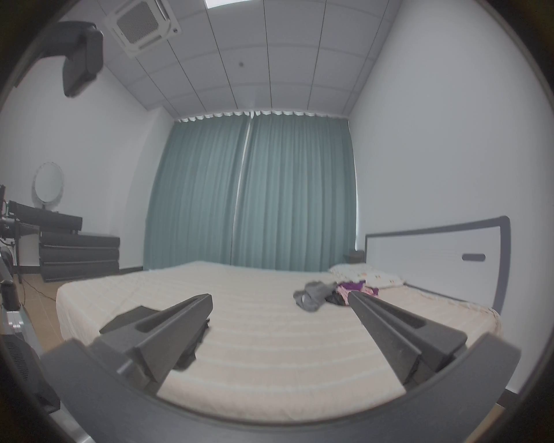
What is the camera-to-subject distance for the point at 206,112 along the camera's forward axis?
2.200 m

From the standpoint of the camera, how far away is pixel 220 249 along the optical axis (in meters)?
1.963

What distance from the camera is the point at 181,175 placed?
2125 millimetres

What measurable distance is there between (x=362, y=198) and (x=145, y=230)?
3.387m

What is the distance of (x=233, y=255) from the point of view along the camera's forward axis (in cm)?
194.9

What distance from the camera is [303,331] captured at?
47.1 centimetres

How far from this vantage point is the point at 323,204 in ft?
6.574

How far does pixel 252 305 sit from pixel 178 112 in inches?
131.12

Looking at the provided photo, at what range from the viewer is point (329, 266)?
76.23 inches

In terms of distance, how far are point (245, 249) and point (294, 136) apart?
6.071 ft

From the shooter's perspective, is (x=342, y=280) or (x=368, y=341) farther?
(x=342, y=280)

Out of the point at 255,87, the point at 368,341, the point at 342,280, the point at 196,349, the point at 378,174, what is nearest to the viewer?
the point at 196,349

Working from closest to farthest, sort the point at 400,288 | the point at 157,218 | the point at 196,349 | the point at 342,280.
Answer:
the point at 196,349, the point at 400,288, the point at 342,280, the point at 157,218

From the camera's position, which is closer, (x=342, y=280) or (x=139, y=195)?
(x=342, y=280)

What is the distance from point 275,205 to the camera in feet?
6.609

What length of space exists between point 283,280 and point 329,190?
1.419 m

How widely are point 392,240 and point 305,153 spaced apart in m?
1.646

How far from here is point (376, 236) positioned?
4.687 ft

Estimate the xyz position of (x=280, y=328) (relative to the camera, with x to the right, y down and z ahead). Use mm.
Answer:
(13, 398, 484)

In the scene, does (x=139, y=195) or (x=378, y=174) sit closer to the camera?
(x=378, y=174)

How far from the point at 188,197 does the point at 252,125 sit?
154.6 cm

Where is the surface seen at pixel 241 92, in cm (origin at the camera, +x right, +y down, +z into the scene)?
(-54.5, -199.3, 182.5)

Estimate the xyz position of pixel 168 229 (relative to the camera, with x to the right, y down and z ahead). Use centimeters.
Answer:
(-170.6, 11.5, 203.2)
